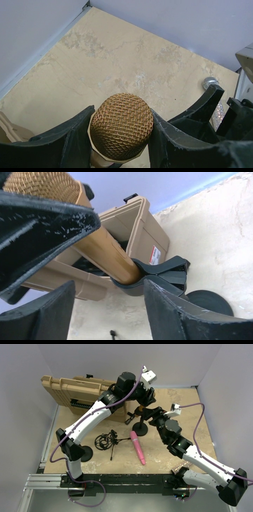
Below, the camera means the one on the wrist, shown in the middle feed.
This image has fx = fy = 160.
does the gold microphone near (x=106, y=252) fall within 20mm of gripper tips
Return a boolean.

False

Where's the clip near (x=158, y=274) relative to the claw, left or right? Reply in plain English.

To center on the clip near (x=158, y=274), the arm must translate right.

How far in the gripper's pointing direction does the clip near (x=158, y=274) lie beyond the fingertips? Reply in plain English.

The fingertips would come level with the clip near (x=158, y=274) after a forward move of 1.6in.

